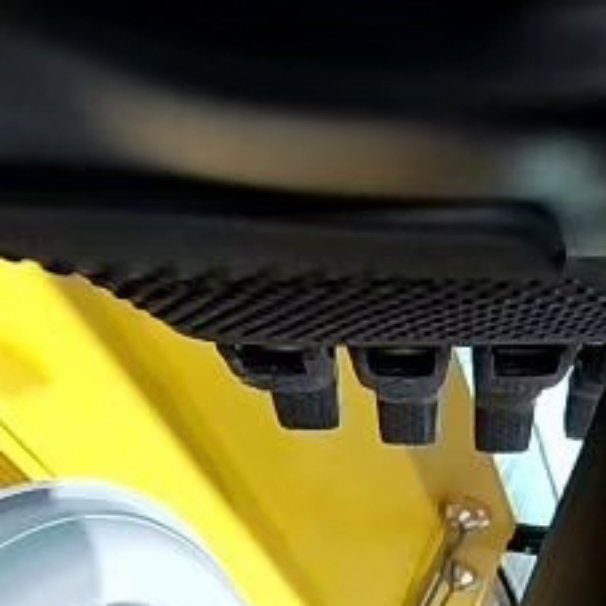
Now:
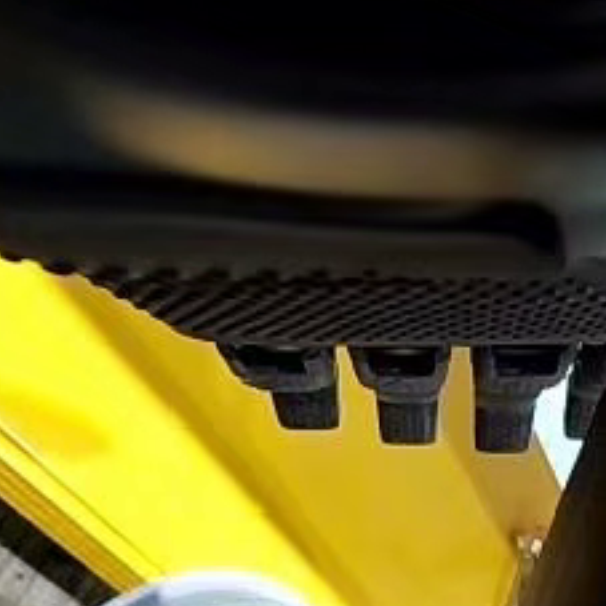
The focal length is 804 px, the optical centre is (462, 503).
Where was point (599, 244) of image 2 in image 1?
on the gripper
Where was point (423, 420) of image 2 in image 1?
on the gripper
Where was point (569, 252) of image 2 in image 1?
on the gripper
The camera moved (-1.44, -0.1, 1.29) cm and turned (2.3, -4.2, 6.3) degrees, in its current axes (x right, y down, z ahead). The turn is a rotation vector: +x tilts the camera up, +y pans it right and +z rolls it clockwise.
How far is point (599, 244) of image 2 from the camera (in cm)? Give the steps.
In image 1: it moves with the camera, so can't triangulate
Depth ≈ 6.0 cm
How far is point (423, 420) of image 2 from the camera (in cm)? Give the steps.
In image 1: it moves with the camera, so can't triangulate
Depth ≈ 16.9 cm
